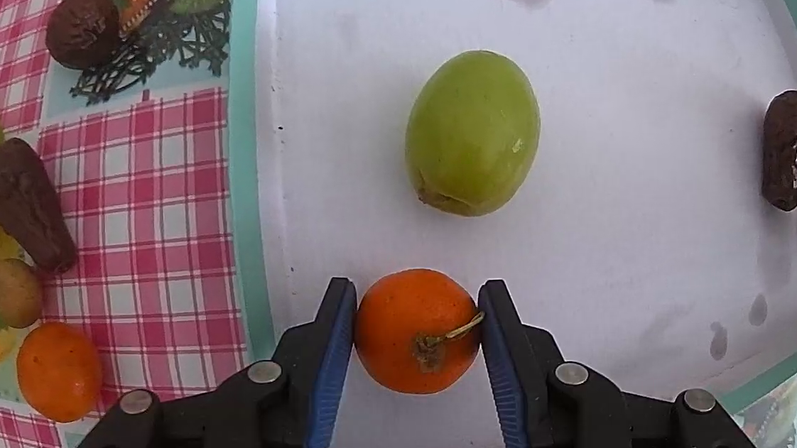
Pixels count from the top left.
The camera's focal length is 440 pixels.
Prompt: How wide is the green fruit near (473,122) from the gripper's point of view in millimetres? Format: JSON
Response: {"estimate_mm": 36}

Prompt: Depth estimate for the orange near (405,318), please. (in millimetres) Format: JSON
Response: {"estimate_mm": 100}

